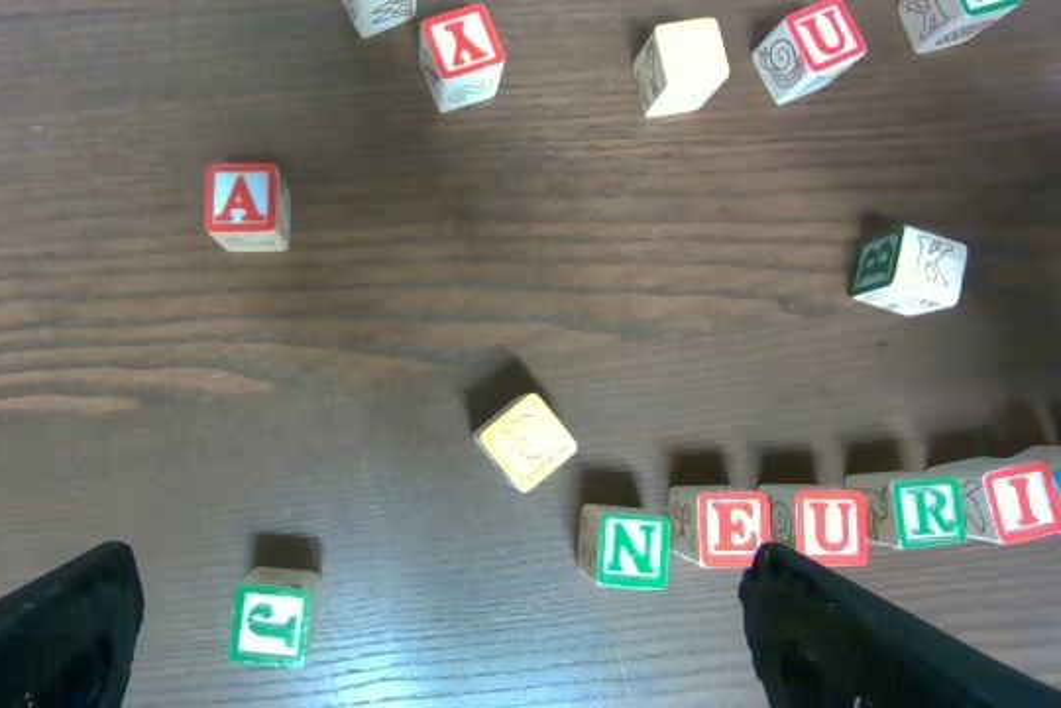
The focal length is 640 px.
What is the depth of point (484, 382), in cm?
29.4
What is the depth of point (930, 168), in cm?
31.6
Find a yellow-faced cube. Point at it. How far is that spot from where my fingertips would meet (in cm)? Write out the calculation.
Where the fingertips would meet: pixel (431, 581), depth ≈ 9.5 cm
Yellow-faced cube: pixel (525, 441), depth ≈ 26.1 cm
Ahead = object depth − fingertip depth = 26.1 − 9.5 = 16.6 cm
Right of the fingertips ≈ 3.7 cm
Down from the fingertips ≈ 0.1 cm
Total distance = √(ahead² + right² + down²) = √(16.6² + 3.7² + 0.1²) = 17.0 cm
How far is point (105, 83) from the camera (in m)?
0.302
